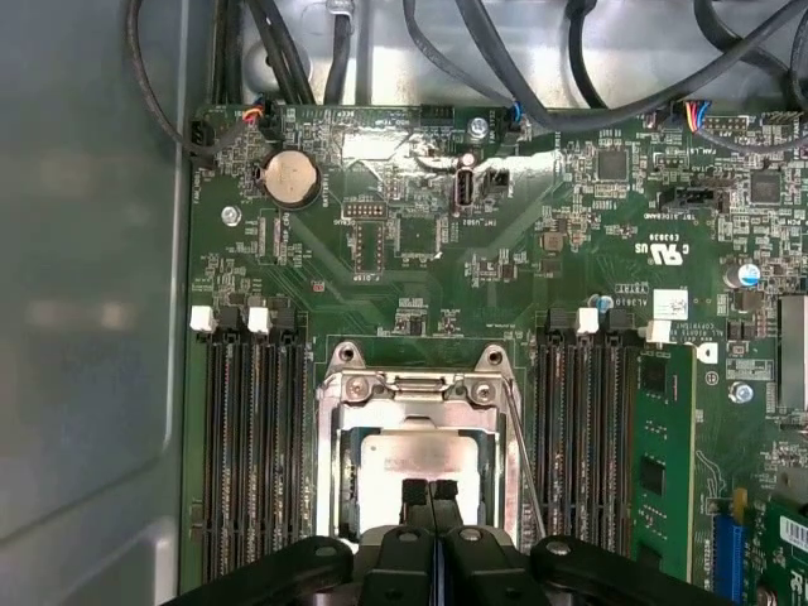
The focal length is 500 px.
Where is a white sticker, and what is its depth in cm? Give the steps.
Pixel: (669, 302)
Endpoints: (653, 304), (687, 304)
Apparent span = 687 - 653 = 34 px
True span ≈ 1.3 cm
Depth = focal length × true span / apparent span = 500 × 1.3 / 34 = 19.1 cm
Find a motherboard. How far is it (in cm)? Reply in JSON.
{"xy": [433, 291], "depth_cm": 19.0}
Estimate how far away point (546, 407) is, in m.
0.186
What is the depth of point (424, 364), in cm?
18.9
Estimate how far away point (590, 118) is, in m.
0.182
